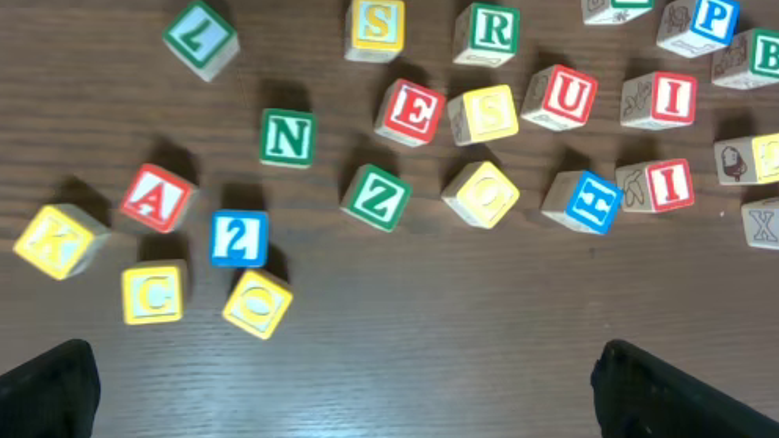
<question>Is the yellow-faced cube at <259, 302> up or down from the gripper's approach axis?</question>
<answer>Down.</answer>
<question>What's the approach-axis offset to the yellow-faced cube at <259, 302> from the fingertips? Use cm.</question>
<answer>15.7cm.</answer>
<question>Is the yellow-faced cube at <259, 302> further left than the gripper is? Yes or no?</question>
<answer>Yes.</answer>
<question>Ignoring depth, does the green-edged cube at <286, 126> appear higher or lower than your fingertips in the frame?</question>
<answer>Higher.</answer>
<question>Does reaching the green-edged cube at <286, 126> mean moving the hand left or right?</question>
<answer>Left.</answer>
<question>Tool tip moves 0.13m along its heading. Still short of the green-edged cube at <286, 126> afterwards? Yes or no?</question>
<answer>Yes.</answer>
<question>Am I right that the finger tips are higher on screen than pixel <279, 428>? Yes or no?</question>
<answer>Yes.</answer>
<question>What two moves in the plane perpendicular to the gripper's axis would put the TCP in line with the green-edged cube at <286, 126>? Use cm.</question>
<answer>Left by 3.0cm, then down by 2.2cm.</answer>
